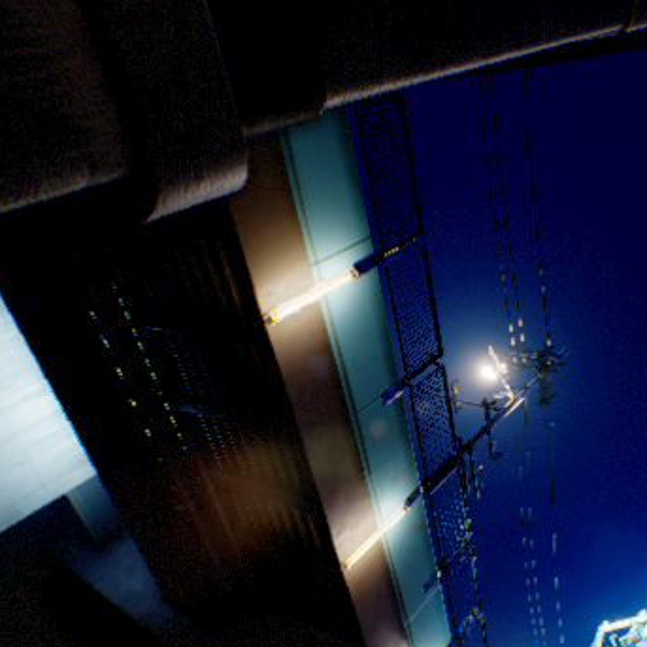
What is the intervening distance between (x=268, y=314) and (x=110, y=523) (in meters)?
11.4

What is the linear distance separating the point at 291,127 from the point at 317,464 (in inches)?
207

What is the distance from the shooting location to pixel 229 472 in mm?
12448

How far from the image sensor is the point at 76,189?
671 cm

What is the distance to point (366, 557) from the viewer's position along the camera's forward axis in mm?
11435

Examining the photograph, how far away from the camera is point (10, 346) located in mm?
15423

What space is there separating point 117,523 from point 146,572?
2.20 metres

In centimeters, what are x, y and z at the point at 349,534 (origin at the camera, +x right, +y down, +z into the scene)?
(52, 406, 1100)

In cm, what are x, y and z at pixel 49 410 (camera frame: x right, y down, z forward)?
(-677, 237, 1610)

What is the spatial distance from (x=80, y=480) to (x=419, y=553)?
9498 mm

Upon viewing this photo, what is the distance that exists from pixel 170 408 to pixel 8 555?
984 centimetres

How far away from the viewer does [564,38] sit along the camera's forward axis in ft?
43.3

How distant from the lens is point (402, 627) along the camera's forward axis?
12.6 meters

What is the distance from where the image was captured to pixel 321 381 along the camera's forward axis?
10109 mm

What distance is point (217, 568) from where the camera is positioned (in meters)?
12.8

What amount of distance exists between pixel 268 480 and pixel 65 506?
8588mm

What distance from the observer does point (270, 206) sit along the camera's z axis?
909cm

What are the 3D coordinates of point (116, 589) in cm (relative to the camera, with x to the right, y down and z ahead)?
(-531, 699, 1556)
